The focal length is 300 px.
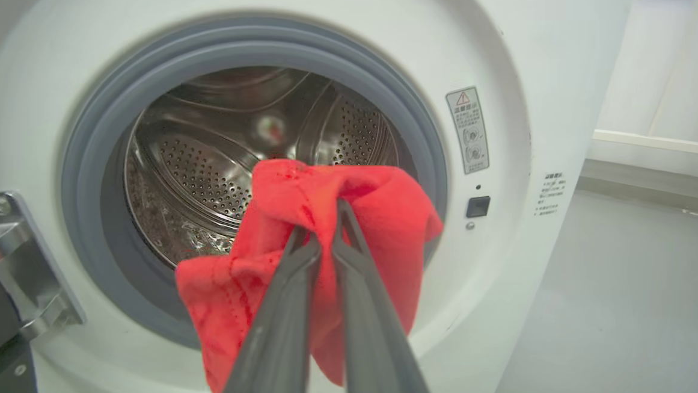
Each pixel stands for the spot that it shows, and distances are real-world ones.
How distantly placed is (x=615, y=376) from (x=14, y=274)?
0.991 m

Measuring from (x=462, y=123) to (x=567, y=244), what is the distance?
40.42 inches

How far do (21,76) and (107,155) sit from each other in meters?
0.071

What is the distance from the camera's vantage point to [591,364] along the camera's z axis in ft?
2.134

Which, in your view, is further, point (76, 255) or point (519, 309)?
point (519, 309)

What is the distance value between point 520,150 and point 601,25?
0.112 meters

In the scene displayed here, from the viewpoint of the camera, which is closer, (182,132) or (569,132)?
(569,132)

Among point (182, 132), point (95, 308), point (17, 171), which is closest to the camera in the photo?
point (17, 171)

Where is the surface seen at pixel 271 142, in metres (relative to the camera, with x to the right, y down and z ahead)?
(-0.176, -0.123, 0.662)

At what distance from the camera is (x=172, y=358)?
31.6cm

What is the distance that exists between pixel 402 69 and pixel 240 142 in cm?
49.4

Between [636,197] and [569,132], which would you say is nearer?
[569,132]

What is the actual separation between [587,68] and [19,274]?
20.01 inches

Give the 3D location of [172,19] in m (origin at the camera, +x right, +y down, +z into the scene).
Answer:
(-0.115, -0.116, 0.180)

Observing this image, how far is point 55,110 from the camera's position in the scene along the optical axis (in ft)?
0.614

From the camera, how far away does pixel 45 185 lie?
0.681ft

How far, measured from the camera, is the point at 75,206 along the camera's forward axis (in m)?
0.218

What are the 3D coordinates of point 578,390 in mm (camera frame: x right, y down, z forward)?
(467, 396, 600)

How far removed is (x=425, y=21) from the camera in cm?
21.3

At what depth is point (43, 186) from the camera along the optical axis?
208mm

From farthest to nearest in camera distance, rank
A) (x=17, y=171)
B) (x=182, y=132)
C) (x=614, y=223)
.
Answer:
(x=614, y=223) → (x=182, y=132) → (x=17, y=171)

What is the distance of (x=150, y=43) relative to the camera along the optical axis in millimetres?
184

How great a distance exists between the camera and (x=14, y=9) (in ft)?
0.496
